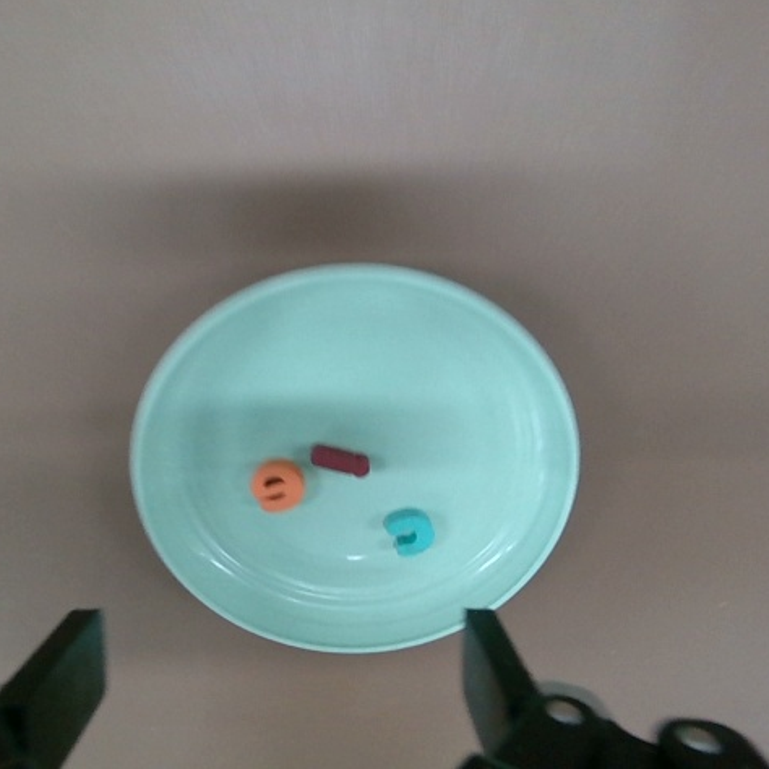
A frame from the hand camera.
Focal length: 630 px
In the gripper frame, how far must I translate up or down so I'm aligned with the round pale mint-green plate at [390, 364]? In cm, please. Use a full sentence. Aligning the fingers with the round pale mint-green plate, as seen in the wrist camera, takes a vertical move of 6.2 centimetres up.
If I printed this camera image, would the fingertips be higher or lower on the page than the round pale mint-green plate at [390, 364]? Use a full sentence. The fingertips are lower in the camera image.
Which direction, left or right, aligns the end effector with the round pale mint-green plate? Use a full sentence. To center on the round pale mint-green plate, the arm must translate right.
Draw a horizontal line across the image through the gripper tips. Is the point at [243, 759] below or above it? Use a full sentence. In the image, the point at [243, 759] is below the gripper tips.
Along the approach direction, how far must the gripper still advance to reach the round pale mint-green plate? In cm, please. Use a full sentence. The along-axis distance from the fingertips to the round pale mint-green plate works out to 12.3 centimetres.
